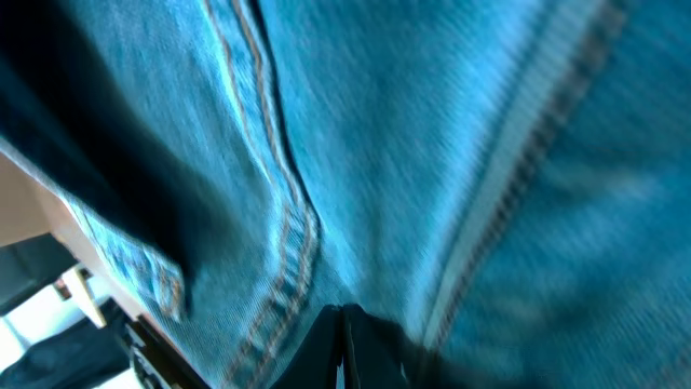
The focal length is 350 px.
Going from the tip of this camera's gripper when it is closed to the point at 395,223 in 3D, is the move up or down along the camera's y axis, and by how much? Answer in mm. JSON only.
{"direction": "up", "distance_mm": 26}

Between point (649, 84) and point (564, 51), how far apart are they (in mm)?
15

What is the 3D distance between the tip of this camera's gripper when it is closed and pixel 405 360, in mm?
32

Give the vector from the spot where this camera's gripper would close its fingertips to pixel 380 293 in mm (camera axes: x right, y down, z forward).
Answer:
(12, -3, 16)

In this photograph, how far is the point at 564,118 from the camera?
7.0cm

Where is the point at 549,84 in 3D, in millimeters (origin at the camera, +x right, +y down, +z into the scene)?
(41, -22, 69)

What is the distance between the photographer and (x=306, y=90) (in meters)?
0.101

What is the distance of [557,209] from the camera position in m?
0.077

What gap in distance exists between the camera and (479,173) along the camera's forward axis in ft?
0.272

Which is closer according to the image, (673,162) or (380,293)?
(673,162)

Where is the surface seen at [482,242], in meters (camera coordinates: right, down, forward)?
(0.035, 0.012, 0.088)

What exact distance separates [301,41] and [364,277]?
2.87 inches

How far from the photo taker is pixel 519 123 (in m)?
0.074

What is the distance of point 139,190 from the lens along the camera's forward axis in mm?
179

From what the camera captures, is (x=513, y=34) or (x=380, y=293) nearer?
(x=513, y=34)

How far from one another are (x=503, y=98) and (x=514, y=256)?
0.038m

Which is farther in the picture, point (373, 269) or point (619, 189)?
point (373, 269)

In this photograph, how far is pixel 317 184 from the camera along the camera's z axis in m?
0.110

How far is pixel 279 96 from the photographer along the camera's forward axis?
10.9 centimetres

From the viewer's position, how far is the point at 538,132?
0.239 feet

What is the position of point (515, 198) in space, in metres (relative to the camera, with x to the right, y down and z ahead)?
(0.040, 0.001, 0.080)

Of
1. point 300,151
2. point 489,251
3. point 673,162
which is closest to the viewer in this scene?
point 673,162

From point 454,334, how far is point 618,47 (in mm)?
79

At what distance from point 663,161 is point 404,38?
58 millimetres

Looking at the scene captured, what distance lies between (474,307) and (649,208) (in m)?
0.046

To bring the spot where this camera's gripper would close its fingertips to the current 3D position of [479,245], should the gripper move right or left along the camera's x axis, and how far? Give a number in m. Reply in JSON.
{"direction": "right", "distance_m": 0.035}

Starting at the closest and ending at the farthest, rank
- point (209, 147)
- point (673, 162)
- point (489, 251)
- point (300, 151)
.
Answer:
point (673, 162), point (489, 251), point (300, 151), point (209, 147)
